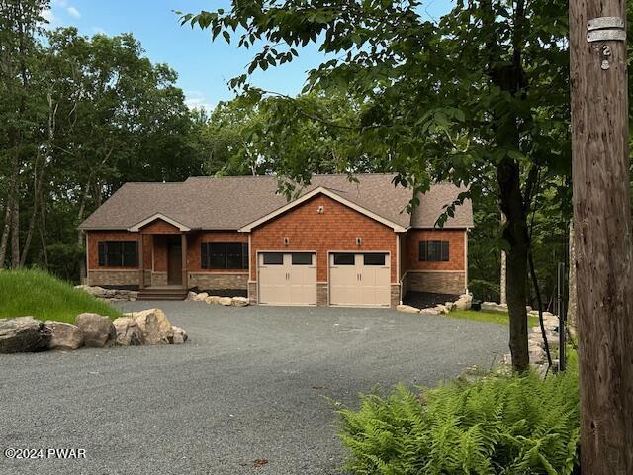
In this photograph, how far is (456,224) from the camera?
2306 cm

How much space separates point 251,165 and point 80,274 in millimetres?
33667

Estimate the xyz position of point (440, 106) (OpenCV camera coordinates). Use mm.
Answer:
(885, -934, 3867)

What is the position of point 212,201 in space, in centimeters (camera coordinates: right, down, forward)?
(-517, -179, 2688)

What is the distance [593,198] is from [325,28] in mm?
2576

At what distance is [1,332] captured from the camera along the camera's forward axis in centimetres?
1041

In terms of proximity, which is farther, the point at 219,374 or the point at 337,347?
the point at 337,347

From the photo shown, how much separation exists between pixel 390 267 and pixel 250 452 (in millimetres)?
16528

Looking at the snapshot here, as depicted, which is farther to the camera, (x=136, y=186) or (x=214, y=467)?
(x=136, y=186)

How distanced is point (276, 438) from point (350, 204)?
16513mm

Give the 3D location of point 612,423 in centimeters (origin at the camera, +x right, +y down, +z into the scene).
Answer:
(156, 98, 286)

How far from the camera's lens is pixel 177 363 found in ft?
32.4

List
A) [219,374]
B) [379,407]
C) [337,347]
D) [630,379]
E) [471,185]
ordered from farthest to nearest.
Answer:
[337,347] > [219,374] > [471,185] > [379,407] > [630,379]

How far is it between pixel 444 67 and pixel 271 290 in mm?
18222

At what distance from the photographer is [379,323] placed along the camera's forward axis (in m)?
17.3

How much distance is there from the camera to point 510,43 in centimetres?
513

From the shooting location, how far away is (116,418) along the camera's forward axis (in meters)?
6.24

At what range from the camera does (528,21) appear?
4840 mm

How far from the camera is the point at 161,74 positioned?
124 feet

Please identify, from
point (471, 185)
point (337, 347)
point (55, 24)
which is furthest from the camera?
point (55, 24)

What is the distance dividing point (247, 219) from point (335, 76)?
69.9 ft

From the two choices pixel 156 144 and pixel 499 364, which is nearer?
pixel 499 364

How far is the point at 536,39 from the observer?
494 centimetres
